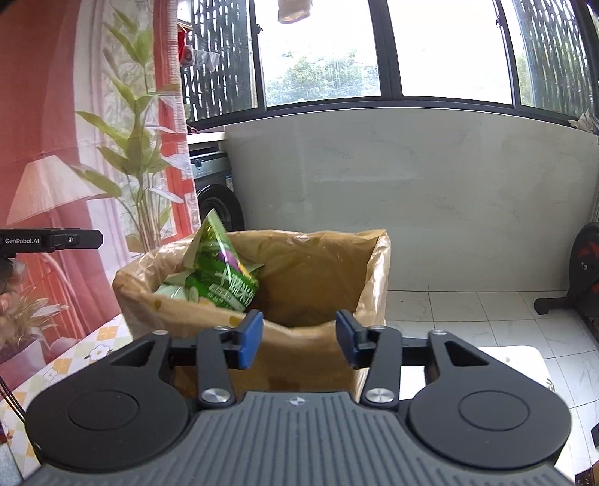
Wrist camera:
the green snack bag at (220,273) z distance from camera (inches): 12
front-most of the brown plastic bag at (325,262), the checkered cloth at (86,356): brown plastic bag
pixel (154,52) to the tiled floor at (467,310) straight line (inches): 67
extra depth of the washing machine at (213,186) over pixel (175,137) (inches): 21
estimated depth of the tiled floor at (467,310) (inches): 48
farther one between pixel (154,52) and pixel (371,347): pixel (154,52)
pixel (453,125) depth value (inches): 43
